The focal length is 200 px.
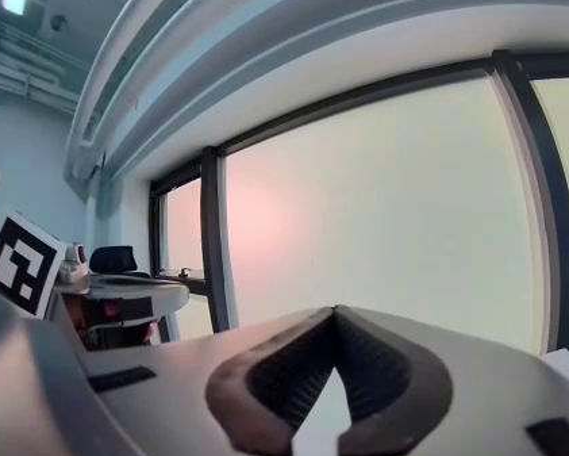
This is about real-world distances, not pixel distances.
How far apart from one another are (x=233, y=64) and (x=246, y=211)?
2.666 ft

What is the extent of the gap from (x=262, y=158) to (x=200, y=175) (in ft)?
1.761

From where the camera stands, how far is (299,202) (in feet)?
3.391

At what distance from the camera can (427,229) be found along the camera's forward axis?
2.231 ft

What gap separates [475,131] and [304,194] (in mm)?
840

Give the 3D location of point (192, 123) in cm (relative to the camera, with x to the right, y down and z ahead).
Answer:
(-53.5, -56.2, 105.7)

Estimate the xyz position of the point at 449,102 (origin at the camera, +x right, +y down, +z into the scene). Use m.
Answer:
(0.693, -0.549, 0.602)

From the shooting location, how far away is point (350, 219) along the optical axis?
875 millimetres

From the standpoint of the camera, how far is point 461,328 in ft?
1.923

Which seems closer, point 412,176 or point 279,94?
point 412,176

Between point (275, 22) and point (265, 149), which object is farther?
point (265, 149)

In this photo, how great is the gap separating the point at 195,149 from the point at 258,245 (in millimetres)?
826

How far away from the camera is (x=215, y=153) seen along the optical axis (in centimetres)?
137.4

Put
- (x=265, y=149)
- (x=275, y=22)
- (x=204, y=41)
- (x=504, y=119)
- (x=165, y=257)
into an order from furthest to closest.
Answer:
(x=165, y=257), (x=265, y=149), (x=204, y=41), (x=275, y=22), (x=504, y=119)

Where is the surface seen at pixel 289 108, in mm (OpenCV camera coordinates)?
(7, -619, 976)

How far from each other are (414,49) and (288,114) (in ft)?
2.257

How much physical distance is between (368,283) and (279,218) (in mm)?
560

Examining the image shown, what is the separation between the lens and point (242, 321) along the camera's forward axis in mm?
1262

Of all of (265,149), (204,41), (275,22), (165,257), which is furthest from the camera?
(165,257)

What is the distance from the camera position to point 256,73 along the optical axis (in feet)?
2.472

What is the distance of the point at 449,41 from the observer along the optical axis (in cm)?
42.0

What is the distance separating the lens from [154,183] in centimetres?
190.6

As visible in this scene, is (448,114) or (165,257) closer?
(448,114)
